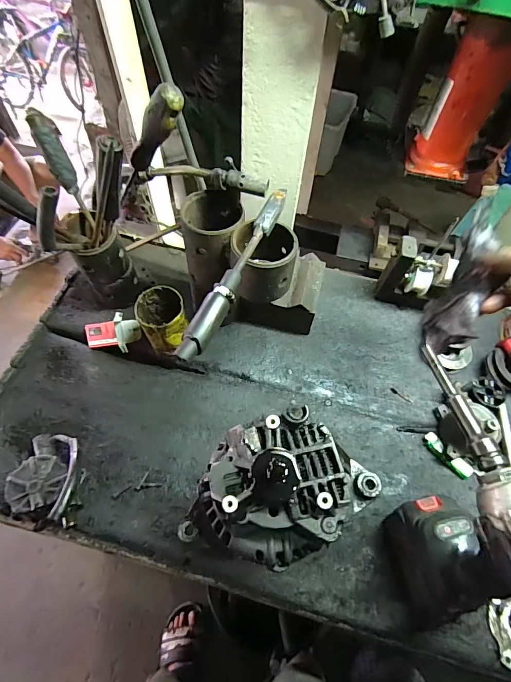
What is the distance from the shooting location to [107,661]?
3.494 feet

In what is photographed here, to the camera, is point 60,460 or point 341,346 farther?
point 341,346

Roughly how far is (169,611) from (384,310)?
42.22 inches

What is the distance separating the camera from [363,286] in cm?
74.2

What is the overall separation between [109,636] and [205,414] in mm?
948

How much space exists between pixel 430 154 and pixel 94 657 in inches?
61.44

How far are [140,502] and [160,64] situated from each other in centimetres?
61.0

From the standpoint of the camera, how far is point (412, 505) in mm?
464

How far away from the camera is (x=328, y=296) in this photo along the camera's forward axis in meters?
0.72

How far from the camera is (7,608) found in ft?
3.68

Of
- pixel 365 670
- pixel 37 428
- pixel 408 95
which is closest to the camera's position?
pixel 37 428

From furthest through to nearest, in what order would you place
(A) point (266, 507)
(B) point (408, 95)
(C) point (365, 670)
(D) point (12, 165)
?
(D) point (12, 165)
(C) point (365, 670)
(B) point (408, 95)
(A) point (266, 507)

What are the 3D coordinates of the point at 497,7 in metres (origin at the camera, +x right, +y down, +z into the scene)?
(0.303, -0.416, 0.463)

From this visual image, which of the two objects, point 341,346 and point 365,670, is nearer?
point 341,346

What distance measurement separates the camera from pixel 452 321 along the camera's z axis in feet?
1.37

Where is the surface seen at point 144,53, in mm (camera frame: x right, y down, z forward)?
(-144, -375, 483)

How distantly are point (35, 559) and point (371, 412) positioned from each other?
3.864ft

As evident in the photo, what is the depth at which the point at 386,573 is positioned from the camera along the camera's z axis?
50.6 centimetres

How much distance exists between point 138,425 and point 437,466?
0.48 meters

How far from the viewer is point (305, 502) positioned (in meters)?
0.33

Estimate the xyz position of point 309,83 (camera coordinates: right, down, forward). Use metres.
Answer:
(0.088, -0.420, 0.606)

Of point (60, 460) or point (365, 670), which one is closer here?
point (60, 460)

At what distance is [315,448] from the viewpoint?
35.0cm
